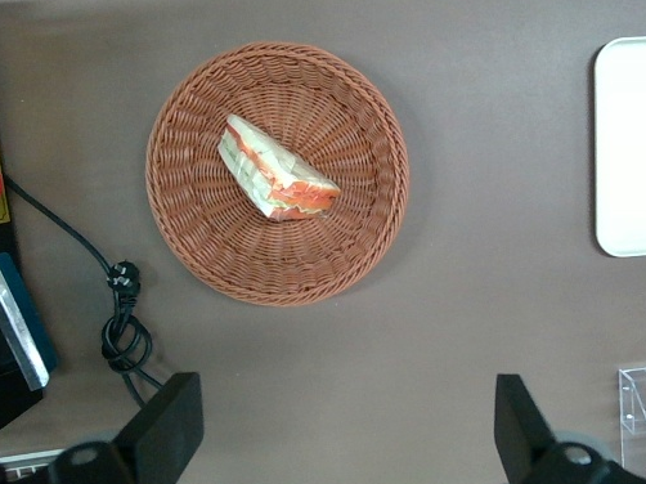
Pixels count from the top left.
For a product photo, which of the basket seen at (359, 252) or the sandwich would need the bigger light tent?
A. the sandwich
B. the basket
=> B.
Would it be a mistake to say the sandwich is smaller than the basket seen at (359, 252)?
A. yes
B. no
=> B.
